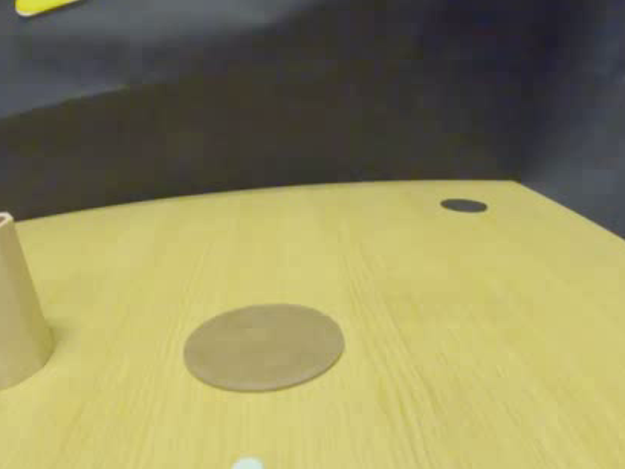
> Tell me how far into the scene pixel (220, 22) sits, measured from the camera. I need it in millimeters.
551
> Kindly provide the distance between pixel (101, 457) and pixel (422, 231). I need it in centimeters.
35.5
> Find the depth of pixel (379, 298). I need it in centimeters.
31.6
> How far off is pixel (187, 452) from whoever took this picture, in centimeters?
17.7
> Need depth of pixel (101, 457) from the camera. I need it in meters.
0.172
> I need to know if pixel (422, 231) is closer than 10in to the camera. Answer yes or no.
No.
